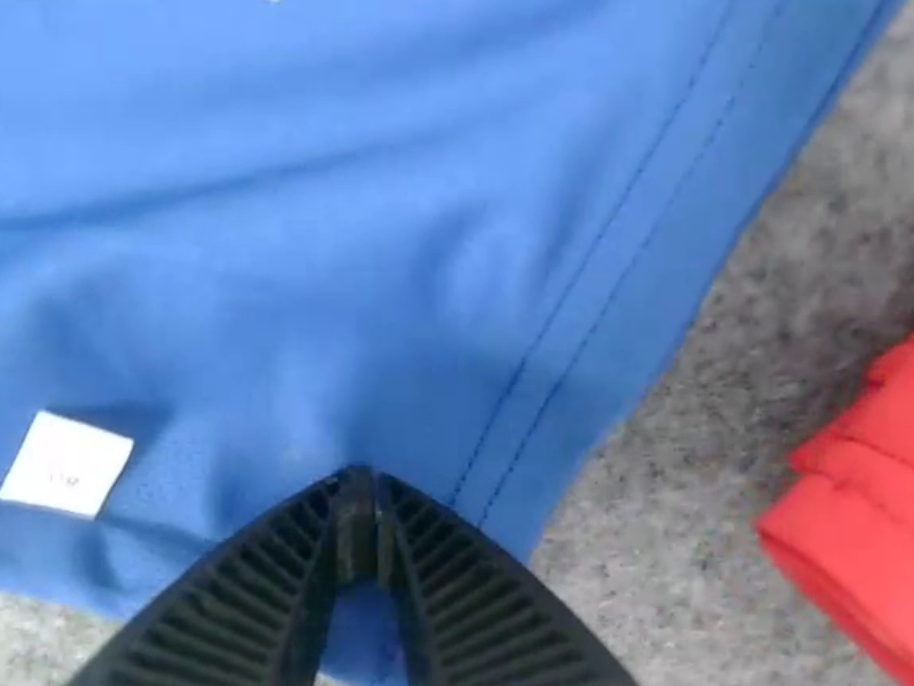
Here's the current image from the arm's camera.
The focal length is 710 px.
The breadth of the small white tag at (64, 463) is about 1.6 cm.
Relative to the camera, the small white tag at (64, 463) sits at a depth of 12.2 cm.
